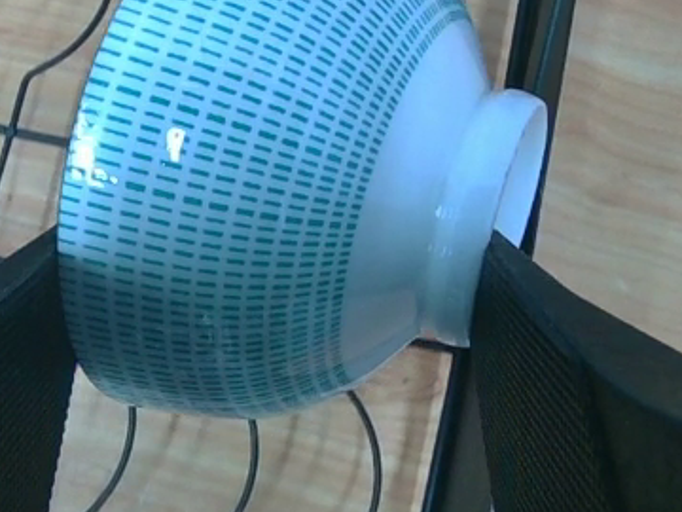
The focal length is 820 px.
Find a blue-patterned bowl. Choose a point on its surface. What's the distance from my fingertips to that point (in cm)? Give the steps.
Where the fingertips would meet: at (280, 243), depth ≈ 14.9 cm
Blue-patterned bowl: at (305, 158), depth ≈ 11.9 cm
Ahead = object depth − fingertip depth = 11.9 − 14.9 = -3.0 cm
Right of the fingertips ≈ 0.5 cm
Down from the fingertips ≈ -1.6 cm
Distance = √(ahead² + right² + down²) = √((-3.0)² + 0.5² + (-1.6)²) = 3.4 cm
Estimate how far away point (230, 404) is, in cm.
13.1
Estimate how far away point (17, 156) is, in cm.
25.8
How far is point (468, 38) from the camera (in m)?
0.147
